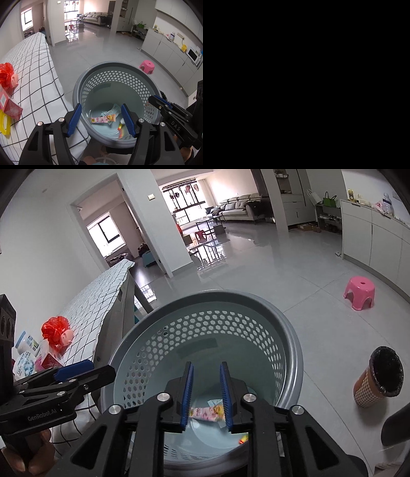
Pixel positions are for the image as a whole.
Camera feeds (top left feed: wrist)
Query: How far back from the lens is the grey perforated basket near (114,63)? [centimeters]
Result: Seen from the camera, the grey perforated basket near (114,63) lies at a depth of 26.2 cm.
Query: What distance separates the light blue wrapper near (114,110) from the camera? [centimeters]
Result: Looking through the camera, the light blue wrapper near (114,110) is about 37.5 cm away.
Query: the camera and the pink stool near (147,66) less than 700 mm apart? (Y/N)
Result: N
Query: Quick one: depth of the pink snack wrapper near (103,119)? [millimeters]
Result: The camera is separated from the pink snack wrapper near (103,119) by 334 mm.
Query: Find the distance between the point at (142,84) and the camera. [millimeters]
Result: Measured from the camera, the point at (142,84) is 269 mm away.
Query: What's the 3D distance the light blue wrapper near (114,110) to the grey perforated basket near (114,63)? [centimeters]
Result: In the real scene, the light blue wrapper near (114,110) and the grey perforated basket near (114,63) are separated by 23.4 cm, point to point.
